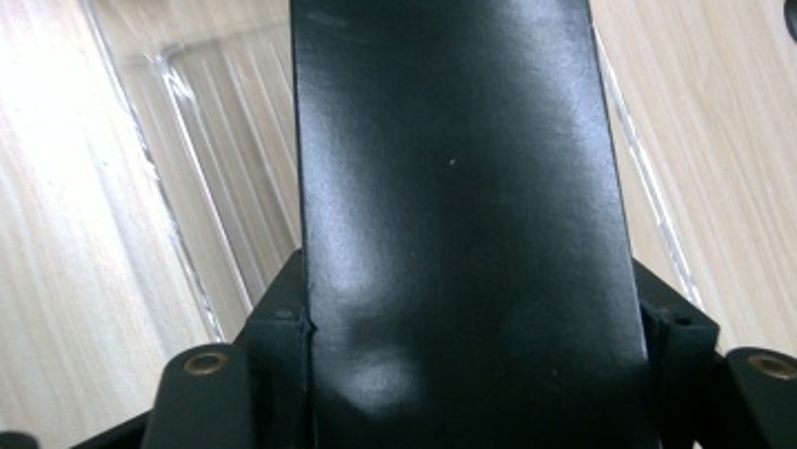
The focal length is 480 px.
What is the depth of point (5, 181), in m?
0.197
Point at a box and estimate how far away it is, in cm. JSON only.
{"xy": [456, 203], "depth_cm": 7.5}
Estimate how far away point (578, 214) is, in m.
0.075
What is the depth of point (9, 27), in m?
0.203
